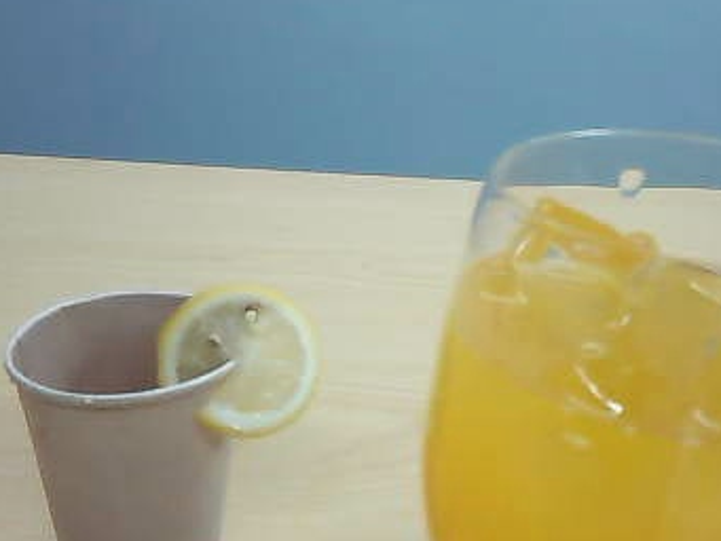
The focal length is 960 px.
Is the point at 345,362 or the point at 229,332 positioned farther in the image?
the point at 345,362

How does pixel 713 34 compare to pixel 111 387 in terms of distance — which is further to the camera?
pixel 713 34

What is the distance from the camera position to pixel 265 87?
0.765 meters

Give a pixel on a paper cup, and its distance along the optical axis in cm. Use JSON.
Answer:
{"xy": [125, 461], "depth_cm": 29.7}

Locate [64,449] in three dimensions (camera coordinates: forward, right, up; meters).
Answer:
(0.297, -0.090, -0.054)

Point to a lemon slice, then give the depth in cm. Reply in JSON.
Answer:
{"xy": [239, 358], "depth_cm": 30.7}

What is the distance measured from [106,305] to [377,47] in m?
0.453

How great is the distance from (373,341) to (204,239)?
0.179 meters

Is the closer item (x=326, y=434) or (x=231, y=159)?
(x=326, y=434)

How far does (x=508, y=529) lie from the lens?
0.143 m

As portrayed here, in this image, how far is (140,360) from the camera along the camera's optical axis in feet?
1.154

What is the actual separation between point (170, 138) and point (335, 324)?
313 mm

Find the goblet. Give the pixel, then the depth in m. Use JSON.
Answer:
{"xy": [660, 482], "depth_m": 0.130}

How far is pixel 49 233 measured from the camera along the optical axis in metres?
0.646

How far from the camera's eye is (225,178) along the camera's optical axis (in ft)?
2.512

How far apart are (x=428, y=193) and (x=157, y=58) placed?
0.767ft

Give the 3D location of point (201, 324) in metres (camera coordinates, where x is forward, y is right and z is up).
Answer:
(0.312, -0.051, -0.017)

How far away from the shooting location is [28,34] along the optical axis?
75.3 cm

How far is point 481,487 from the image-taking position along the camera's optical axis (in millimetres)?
147

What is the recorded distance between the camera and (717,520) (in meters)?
0.130
